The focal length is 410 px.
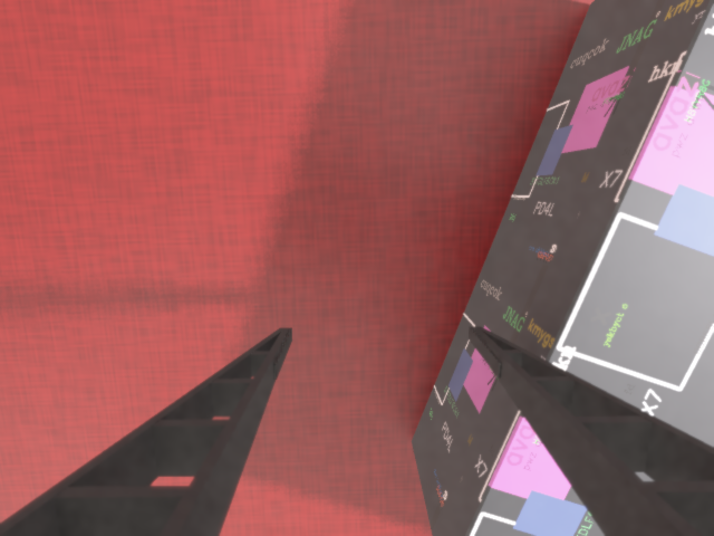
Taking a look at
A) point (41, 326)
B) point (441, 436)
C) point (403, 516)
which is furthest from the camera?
point (403, 516)

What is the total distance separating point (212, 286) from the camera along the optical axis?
0.214 m

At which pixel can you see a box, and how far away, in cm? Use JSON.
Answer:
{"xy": [590, 271], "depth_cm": 12.5}

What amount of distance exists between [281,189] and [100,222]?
0.092 m

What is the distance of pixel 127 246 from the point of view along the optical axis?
21.0 centimetres

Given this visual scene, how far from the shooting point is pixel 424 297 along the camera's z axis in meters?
0.216

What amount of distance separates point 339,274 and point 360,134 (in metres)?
0.070

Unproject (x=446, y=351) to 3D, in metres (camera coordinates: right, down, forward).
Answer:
(0.048, 0.044, 0.221)

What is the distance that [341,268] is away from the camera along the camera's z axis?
21.3cm

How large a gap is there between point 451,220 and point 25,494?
0.927 ft

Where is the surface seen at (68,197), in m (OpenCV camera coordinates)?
(-0.143, -0.035, 0.205)

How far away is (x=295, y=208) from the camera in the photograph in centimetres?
20.7

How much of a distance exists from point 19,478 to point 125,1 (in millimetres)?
259

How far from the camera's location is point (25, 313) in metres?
0.216

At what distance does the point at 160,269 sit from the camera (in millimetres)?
212

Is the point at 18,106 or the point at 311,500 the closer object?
the point at 18,106

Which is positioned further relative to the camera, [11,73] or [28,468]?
[28,468]

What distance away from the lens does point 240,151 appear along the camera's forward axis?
0.202 metres
